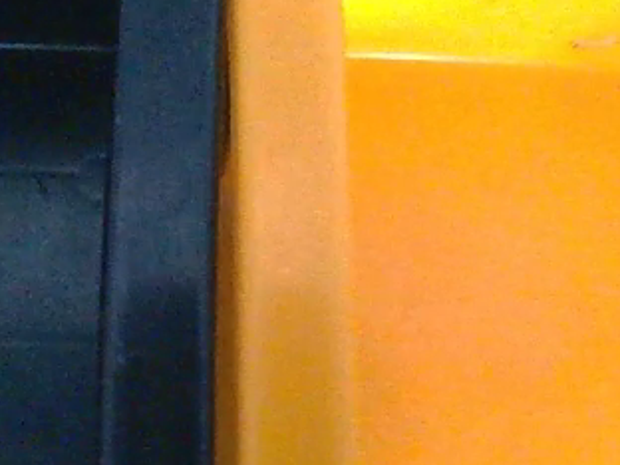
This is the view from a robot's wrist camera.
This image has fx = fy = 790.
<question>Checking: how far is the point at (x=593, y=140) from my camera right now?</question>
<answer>0.161 metres</answer>
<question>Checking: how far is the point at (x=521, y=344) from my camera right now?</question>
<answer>0.150 metres</answer>
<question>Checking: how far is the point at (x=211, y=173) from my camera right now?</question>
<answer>0.072 metres</answer>
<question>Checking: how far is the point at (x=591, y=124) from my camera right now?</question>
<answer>0.162 metres</answer>
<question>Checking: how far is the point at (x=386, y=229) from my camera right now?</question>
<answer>0.150 metres</answer>
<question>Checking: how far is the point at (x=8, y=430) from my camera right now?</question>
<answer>0.129 metres</answer>
